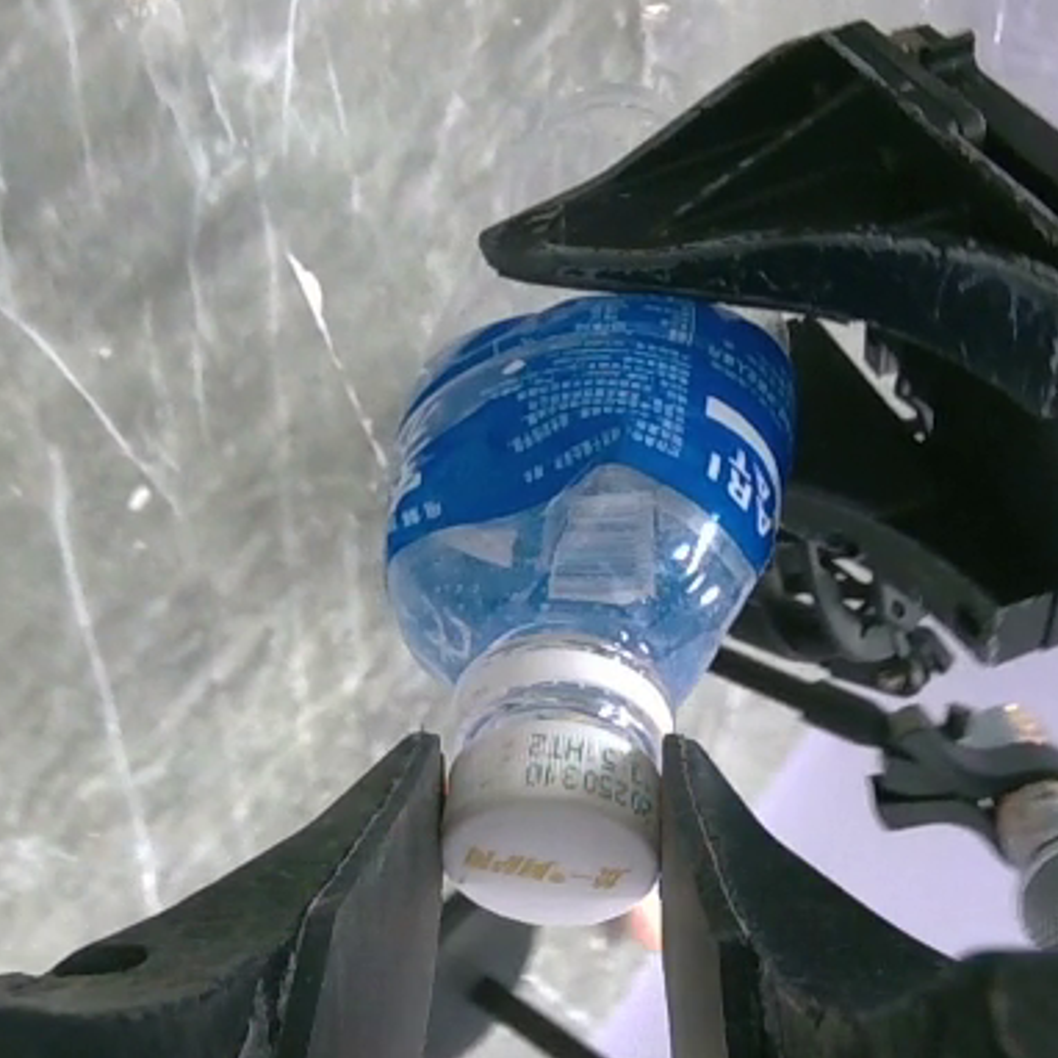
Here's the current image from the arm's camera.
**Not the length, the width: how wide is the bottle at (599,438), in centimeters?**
5.6cm.

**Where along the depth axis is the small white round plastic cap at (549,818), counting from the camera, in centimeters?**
13.6cm.

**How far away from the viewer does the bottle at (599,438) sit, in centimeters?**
17.7cm.

